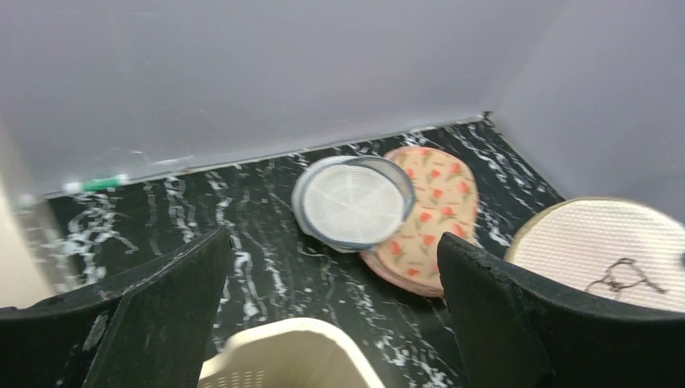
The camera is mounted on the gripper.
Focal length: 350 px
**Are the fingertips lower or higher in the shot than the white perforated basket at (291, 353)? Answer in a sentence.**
The fingertips are higher in the shot.

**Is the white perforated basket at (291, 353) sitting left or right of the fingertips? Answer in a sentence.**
Relative to the gripper, the white perforated basket at (291, 353) is on the left.

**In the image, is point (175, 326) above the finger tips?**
No.

